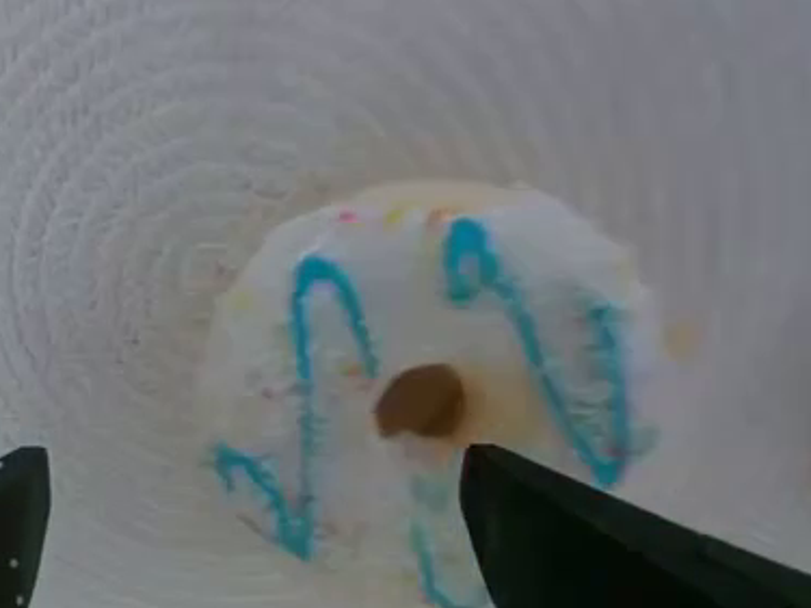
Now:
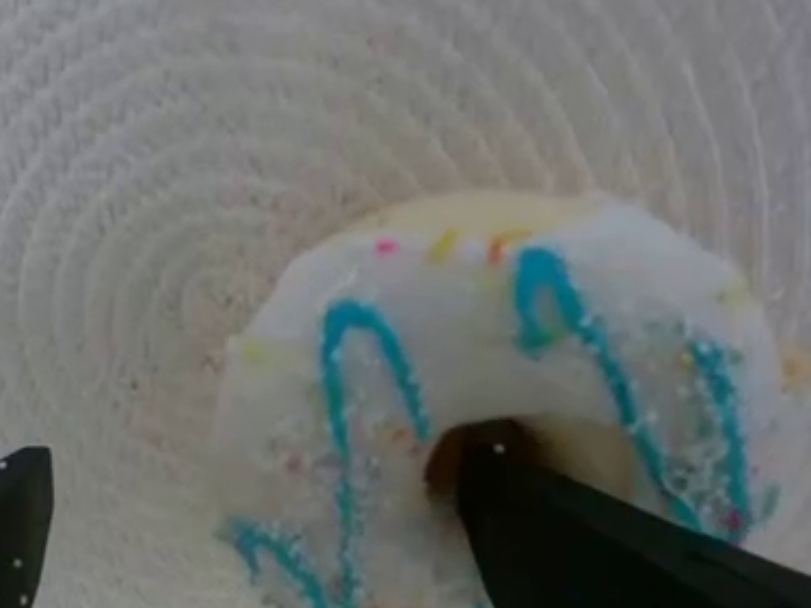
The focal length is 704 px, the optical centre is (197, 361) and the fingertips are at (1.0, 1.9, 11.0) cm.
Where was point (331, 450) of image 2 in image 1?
[296, 381]
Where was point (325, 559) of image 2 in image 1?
[288, 476]
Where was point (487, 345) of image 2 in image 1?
[424, 296]
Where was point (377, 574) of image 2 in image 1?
[331, 491]
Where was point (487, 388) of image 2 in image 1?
[424, 334]
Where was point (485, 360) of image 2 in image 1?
[422, 309]
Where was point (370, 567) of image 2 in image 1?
[326, 485]
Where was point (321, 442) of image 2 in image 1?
[288, 374]
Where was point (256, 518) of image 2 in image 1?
[233, 441]
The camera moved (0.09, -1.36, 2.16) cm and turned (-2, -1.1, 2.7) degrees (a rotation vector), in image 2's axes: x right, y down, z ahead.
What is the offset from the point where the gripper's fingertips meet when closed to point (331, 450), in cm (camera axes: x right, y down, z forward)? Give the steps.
In image 1: (296, 381)
Lens distortion: small
Corrected for the turn = (296, 381) rotated by (2, 1.1, -2.7) degrees = (310, 351)
Parallax in y = 351 - 450 = -99 px
Pixels from centre = 351 - 361 = -10 px
Depth = (focal length × move down - pixels from centre × move ahead) / parallax = (704 × (-1.36) - (-10) × 2.16) / (-99) = (-957.44 - (-21.6)) / (-99) = -935.84 / (-99) = 9.5 cm
Right of the camera = (x - centre x) × depth / focal length = (331 - 197) × 9.5 / 704 = 1.8 cm
Down from the camera = (y - centre y) × depth / focal length = (450 - 361) × 9.5 / 704 = 1.2 cm
From the fingertips = (right, down, depth) - fingertips = (1.8, 1.2, 9.5) - (1.0, 1.9, 11.0) = (0.8, -0.7, -1.5) cm
Between the fingers? maybe
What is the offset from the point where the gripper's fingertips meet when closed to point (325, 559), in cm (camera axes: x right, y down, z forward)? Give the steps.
In image 1: (288, 476)
Lens distortion: small
Corrected for the turn = (288, 476) rotated by (2, 1.1, -2.7) degrees = (306, 446)
Parallax in y = 446 - 559 = -113 px
Pixels from centre = 446 - 361 = 85 px
Depth = (focal length × move down - pixels from centre × move ahead) / parallax = (704 × (-1.36) - 85 × 2.16) / (-113) = (-957.44 - 183.6) / (-113) = -1141.04 / (-113) = 10.1 cm
Right of the camera = (x - centre x) × depth / focal length = (325 - 197) × 10.1 / 704 = 1.8 cm
Down from the camera = (y - centre y) × depth / focal length = (559 - 361) × 10.1 / 704 = 2.8 cm
From the fingertips = (right, down, depth) - fingertips = (1.8, 2.8, 10.1) - (1.0, 1.9, 11.0) = (0.8, 0.9, -0.9) cm
Between the fingers? yes
